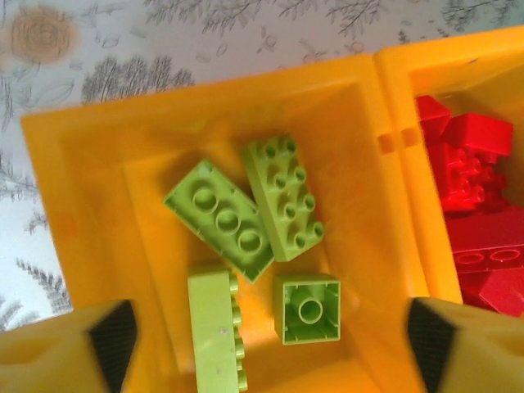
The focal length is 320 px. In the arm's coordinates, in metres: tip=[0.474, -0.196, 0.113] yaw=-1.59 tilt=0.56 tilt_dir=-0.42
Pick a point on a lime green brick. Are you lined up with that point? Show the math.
Lime green brick: at (211, 282)
Going straight down, the gripper lands at: (238, 274)
Offset right in the picture ≈ -0.014 m
Offset up in the picture ≈ -0.002 m
Picture right, in the arm's axes = (cos(yaw), sin(yaw)) = (cos(-1.59), sin(-1.59)) = (-0.019, -1.000)
Picture up, in the arm's axes = (-sin(yaw), cos(yaw)) = (1.000, -0.019)
Move = offset right · picture right + offset up · picture up = -0.014 · (-0.019, -1.000) + (-0.002) · (1.000, -0.019) = (-0.002, 0.014) m
New position = tip + move = (0.474, -0.196) + (-0.002, 0.014) = (0.472, -0.182) m
Distance to move = √((-0.002)² + 0.014²) = 0.014 m
Lined up (within 0.02 m)? 0.014 < 0.02, so yes
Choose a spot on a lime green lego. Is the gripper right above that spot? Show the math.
Lime green lego: at (284, 200)
Going straight down, the gripper lands at: (238, 274)
Offset right in the picture ≈ 0.024 m
Offset up in the picture ≈ 0.036 m
Picture right, in the arm's axes = (cos(yaw), sin(yaw)) = (cos(-1.59), sin(-1.59)) = (-0.019, -1.000)
Picture up, in the arm's axes = (-sin(yaw), cos(yaw)) = (1.000, -0.019)
Move = offset right · picture right + offset up · picture up = 0.024 · (-0.019, -1.000) + 0.036 · (1.000, -0.019) = (0.036, -0.025) m
New position = tip + move = (0.474, -0.196) + (0.036, -0.025) = (0.510, -0.221) m
Distance to move = √(0.036² + (-0.025)²) = 0.044 m
Lined up (within 0.02 m)? 0.044 ≥ 0.02, so no
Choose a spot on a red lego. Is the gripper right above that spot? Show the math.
Red lego: at (434, 115)
Going straight down, the gripper lands at: (238, 274)
Offset right in the picture ≈ 0.103 m
Offset up in the picture ≈ 0.080 m
Picture right, in the arm's axes = (cos(yaw), sin(yaw)) = (cos(-1.59), sin(-1.59)) = (-0.019, -1.000)
Picture up, in the arm's axes = (-sin(yaw), cos(yaw)) = (1.000, -0.019)
Move = offset right · picture right + offset up · picture up = 0.103 · (-0.019, -1.000) + 0.080 · (1.000, -0.019) = (0.078, -0.105) m
New position = tip + move = (0.474, -0.196) + (0.078, -0.105) = (0.552, -0.301) m
Distance to move = √(0.078² + (-0.105)²) = 0.131 m
Lined up (within 0.02 m)? 0.131 ≥ 0.02, so no
